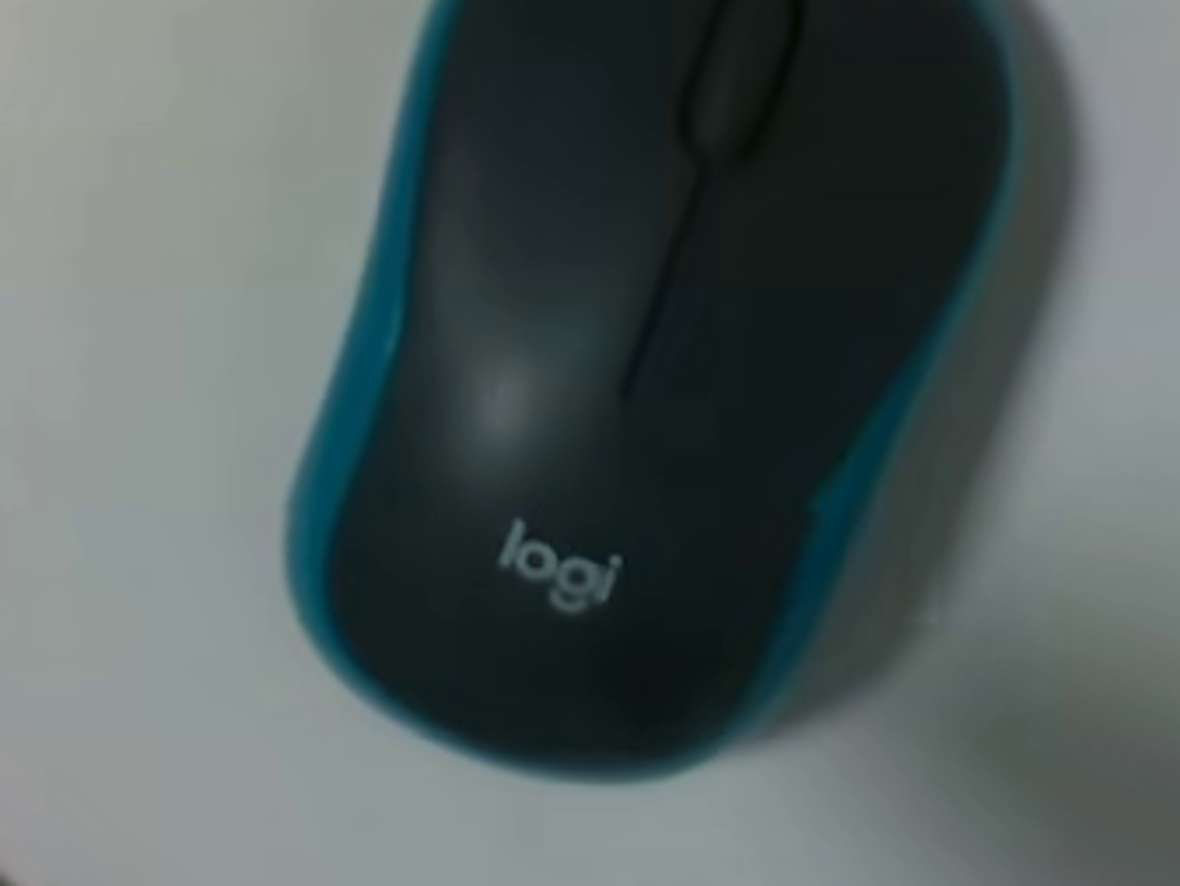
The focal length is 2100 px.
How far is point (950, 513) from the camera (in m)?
0.228
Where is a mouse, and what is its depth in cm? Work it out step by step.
Position in the image: (709, 166)
Opposite edges: (379, 219), (914, 398)
Apparent size = sqrt((914 - 379)^2 + (398 - 219)^2) = 564 px
Real size: about 5.3 cm
Depth = focal length * real size / apparent size = 2100 * 5.3 / 564 = 19.7 cm
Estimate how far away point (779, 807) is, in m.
0.240
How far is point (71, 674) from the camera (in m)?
0.240
